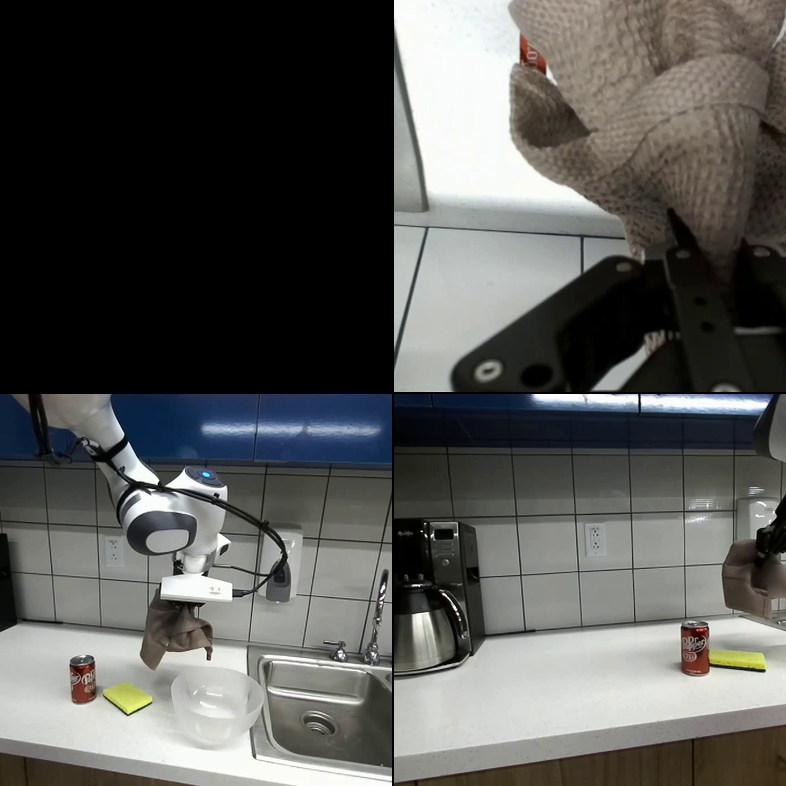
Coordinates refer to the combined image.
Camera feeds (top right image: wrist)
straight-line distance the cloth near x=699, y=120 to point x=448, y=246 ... 480 millimeters
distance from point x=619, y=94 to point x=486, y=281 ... 427 millimeters
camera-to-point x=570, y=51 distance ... 146 millimeters
